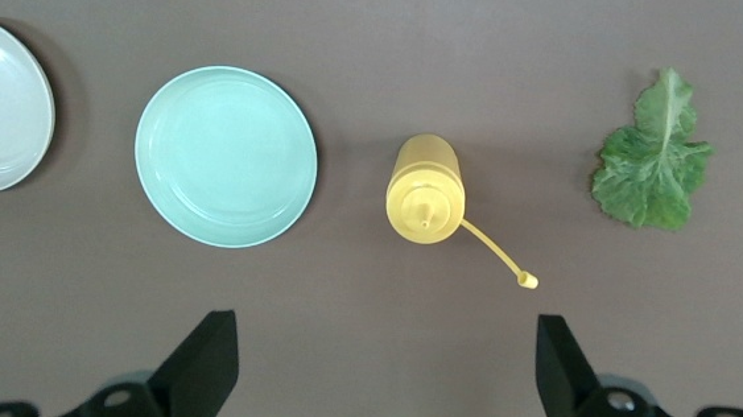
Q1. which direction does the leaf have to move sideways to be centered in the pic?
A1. left

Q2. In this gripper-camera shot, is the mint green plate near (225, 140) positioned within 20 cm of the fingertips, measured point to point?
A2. no

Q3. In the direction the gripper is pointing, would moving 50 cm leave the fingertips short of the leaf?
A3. no

